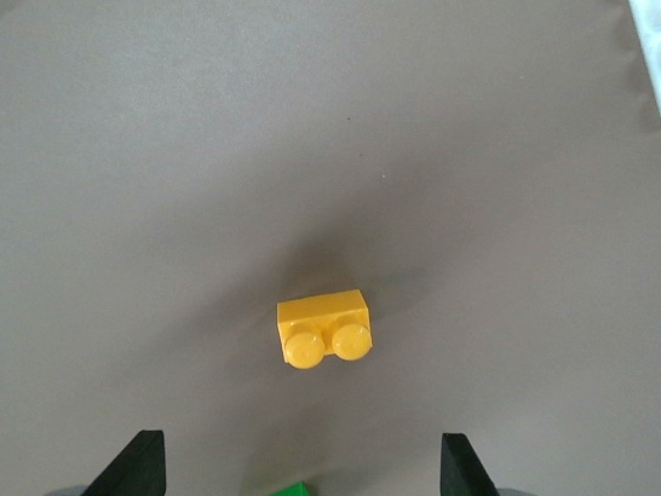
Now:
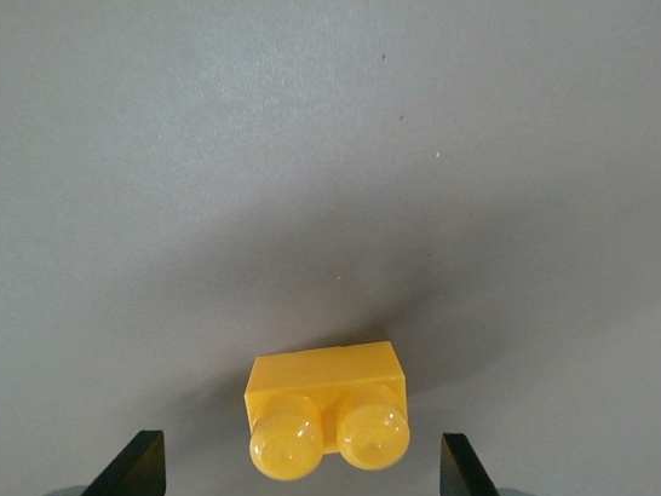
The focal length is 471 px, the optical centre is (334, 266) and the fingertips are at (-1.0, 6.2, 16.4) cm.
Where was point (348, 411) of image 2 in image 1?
[337, 329]
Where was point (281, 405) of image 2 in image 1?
[299, 329]
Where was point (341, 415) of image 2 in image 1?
[333, 332]
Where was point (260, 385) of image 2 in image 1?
[284, 318]
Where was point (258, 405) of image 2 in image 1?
[286, 330]
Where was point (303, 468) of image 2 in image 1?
[314, 361]
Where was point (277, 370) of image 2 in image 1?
[292, 310]
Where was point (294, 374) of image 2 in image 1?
[303, 311]
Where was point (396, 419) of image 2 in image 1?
[364, 332]
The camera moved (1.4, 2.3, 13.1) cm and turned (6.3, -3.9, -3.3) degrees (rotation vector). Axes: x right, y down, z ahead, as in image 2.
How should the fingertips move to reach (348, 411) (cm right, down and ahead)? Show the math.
In image 1: (337, 329)
Lens distortion: small
Without the rotation = (337, 329) rotated by (-6.3, 3.9, 3.3) degrees = (364, 384)
Parallax in y = 384 - 411 = -27 px
Pixels from centre = 384 - 266 = 118 px
Depth = (focal length × move down - pixels from centre × move ahead) / parallax = (471 × 2.3 - 118 × 13.1) / (-27) = (1083.3 - 1545.8) / (-27) = -462.5 / (-27) = 17.1 cm
Right of the camera = (x - centre x) × depth / focal length = (348 - 334) × 17.1 / 471 = 0.5 cm
Down from the camera = (y - centre y) × depth / focal length = (411 - 266) × 17.1 / 471 = 5.3 cm
From the fingertips = (right, down, depth) - fingertips = (0.5, 5.3, 17.1) - (-1.0, 6.2, 16.4) = (1.5, -0.9, 0.7) cm
Between the fingers? maybe
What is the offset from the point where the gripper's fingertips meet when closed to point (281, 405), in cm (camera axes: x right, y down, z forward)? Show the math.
In image 1: (299, 329)
Lens distortion: small
Without the rotation = (299, 329) rotated by (-6.3, 3.9, 3.3) degrees = (326, 381)
Parallax in x = 326 - 281 = 45 px
Pixels from centre = 326 - 334 = -8 px
Depth = (focal length × move right - pixels from centre × move ahead) / parallax = (471 × 1.4 - (-8) × 13.1) / 45 = (659.4 - (-104.8)) / 45 = 764.2 / 45 = 17.0 cm
Right of the camera = (x - centre x) × depth / focal length = (281 - 334) × 17.0 / 471 = -1.9 cm
Down from the camera = (y - centre y) × depth / focal length = (405 - 266) × 17.0 / 471 = 5.0 cm
From the fingertips = (right, down, depth) - fingertips = (-1.9, 5.0, 17.0) - (-1.0, 6.2, 16.4) = (-0.9, -1.2, 0.6) cm
Between the fingers? maybe
